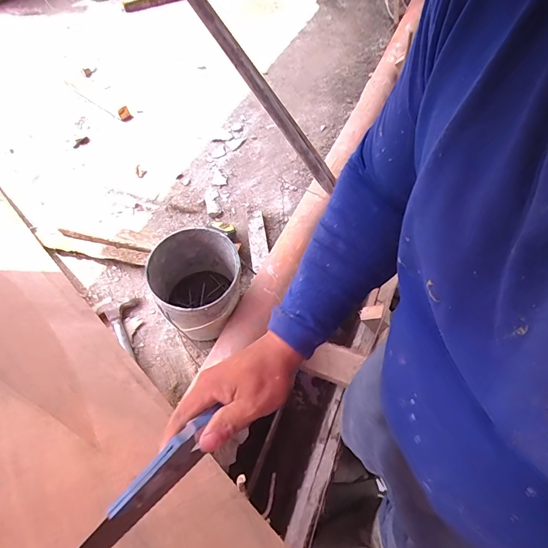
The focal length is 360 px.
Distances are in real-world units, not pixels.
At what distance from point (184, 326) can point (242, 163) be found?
22.81 inches

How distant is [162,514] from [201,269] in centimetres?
50.1

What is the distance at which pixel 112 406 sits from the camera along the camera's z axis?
563 mm

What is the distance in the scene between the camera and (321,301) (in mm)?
382

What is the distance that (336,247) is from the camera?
39.6 cm

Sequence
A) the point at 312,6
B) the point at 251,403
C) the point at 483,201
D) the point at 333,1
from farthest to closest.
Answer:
the point at 312,6
the point at 333,1
the point at 251,403
the point at 483,201

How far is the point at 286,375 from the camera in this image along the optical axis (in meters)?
0.364

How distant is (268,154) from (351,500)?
43.16 inches

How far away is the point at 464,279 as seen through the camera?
0.215 meters

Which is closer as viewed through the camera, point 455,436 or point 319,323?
point 455,436

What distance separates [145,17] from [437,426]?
1.705 m

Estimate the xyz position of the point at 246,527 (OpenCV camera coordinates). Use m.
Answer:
(-0.038, 0.357, 0.507)

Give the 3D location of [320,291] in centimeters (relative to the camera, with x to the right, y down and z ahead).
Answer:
(5.0, 1.9, 38.7)

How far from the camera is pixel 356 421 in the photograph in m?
0.662

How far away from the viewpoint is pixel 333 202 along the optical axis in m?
0.416

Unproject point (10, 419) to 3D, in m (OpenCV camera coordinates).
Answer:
(-0.335, 0.185, 0.457)

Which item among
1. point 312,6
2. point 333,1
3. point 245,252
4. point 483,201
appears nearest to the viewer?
point 483,201

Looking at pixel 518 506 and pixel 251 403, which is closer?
pixel 518 506

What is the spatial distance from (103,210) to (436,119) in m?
0.917

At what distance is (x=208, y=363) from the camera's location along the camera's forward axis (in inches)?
27.32

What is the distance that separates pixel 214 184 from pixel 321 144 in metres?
0.360

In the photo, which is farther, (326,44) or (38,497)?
(326,44)

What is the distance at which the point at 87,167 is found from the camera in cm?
103.8
